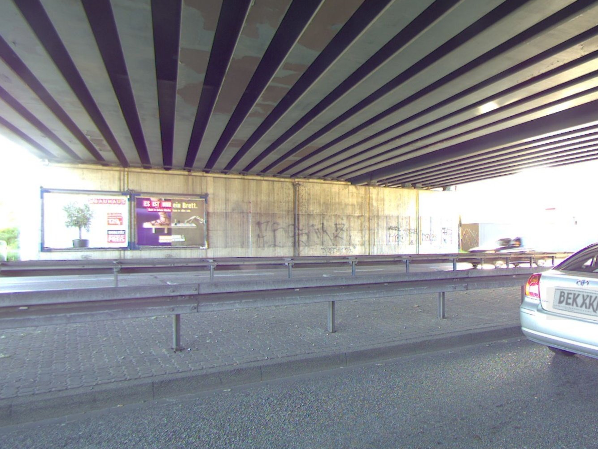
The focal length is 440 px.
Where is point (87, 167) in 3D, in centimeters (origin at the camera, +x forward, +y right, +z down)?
(2323, -1038, -271)

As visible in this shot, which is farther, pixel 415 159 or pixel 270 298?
pixel 415 159

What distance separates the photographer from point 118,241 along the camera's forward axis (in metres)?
23.7

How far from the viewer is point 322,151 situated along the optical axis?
20.8 meters

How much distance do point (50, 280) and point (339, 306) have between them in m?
11.0

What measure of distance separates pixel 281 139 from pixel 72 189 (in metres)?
11.3

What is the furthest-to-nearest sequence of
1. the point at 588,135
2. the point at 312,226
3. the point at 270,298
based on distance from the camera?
1. the point at 312,226
2. the point at 588,135
3. the point at 270,298

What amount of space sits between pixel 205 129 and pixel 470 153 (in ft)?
42.6

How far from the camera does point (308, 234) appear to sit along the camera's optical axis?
92.6ft

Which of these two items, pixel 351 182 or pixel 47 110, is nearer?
pixel 47 110

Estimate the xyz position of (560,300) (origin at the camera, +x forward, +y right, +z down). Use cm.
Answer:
(433, 272, 76)

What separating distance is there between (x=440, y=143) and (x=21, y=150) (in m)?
19.2

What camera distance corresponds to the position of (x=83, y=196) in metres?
23.1

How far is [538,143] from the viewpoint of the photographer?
18661mm

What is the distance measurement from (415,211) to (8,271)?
87.6 feet

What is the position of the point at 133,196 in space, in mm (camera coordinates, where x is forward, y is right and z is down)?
(24014, -8529, -1389)

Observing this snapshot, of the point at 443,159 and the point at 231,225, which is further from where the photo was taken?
the point at 231,225

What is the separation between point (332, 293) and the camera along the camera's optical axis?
17.9 ft

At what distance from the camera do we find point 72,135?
18636 millimetres

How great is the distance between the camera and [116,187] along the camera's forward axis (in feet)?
78.0

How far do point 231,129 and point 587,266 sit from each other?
14.2 meters

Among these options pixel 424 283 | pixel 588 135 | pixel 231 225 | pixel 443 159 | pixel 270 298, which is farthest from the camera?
pixel 231 225

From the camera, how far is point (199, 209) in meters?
25.4
